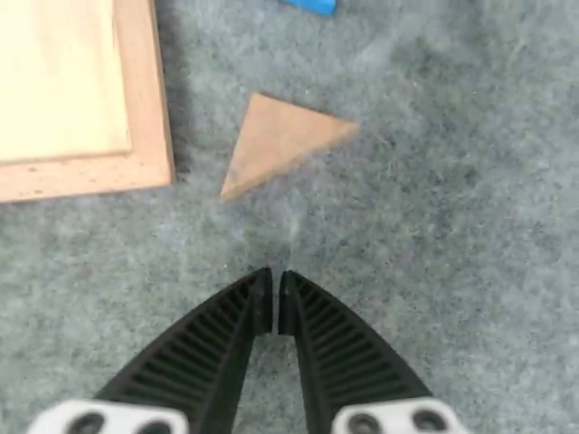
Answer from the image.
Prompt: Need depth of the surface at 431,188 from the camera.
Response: 13.9 cm

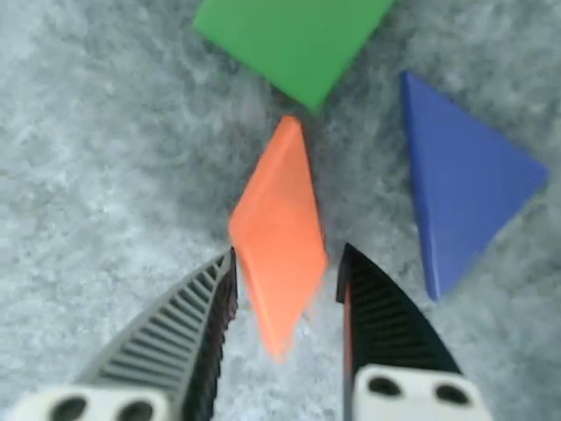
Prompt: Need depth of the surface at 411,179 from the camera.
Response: 11.6 cm

